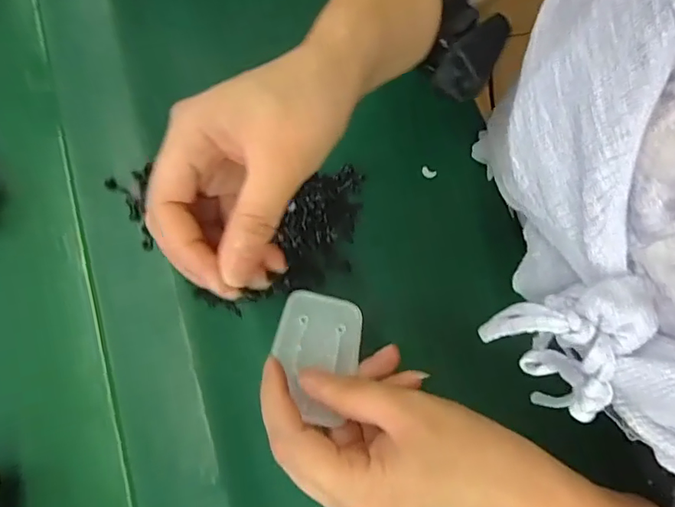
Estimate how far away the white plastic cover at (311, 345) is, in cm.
26.3
